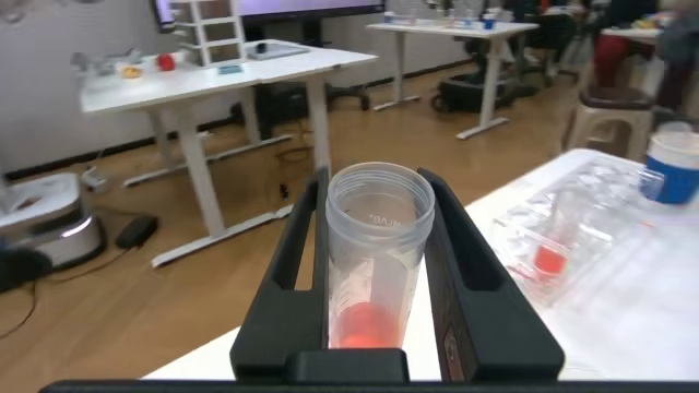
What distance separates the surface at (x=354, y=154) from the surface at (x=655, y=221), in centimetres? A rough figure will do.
I get 202 centimetres.
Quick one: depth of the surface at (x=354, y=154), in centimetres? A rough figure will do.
243 centimetres, roughly.
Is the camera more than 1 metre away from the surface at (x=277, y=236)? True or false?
true
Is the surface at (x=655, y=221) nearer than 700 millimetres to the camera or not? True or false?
true
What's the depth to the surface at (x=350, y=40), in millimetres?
I'd estimate 3523 millimetres.
